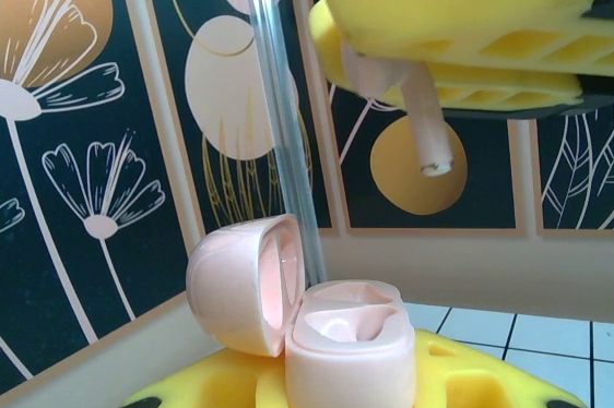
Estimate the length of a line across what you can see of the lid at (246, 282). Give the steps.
Physical size: about 2.1 cm
Edges: (246, 223), (246, 352)
Apparent size = 352 - 223 = 129 px
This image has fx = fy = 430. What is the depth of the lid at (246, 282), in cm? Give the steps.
Distance = focal length * physical size / apparent size = 430 * 2.1 / 129 = 7.0 cm
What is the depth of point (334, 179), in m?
0.841
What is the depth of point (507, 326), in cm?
62.2
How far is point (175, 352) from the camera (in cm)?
62.9
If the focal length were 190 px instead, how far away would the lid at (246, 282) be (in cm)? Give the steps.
Distance = focal length * physical size / apparent size = 190 * 2.1 / 129 = 3.1 cm
